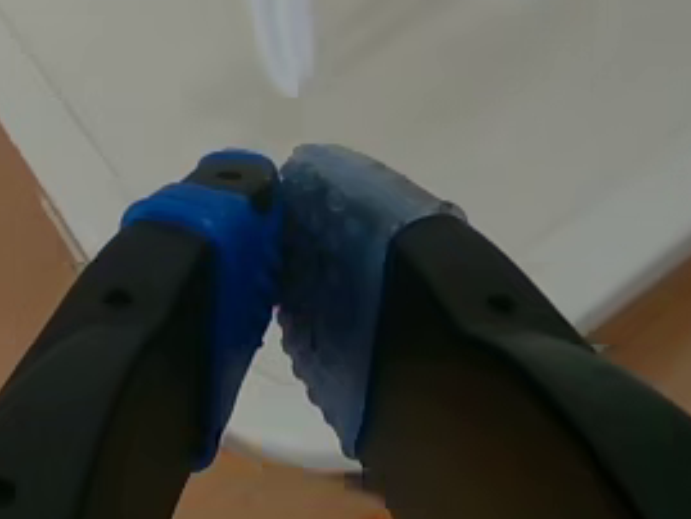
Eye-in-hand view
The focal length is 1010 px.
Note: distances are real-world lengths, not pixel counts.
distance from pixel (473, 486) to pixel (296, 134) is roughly 22.1 centimetres
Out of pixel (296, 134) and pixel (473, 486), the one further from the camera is pixel (296, 134).
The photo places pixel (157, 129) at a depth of 31.3 centimetres.
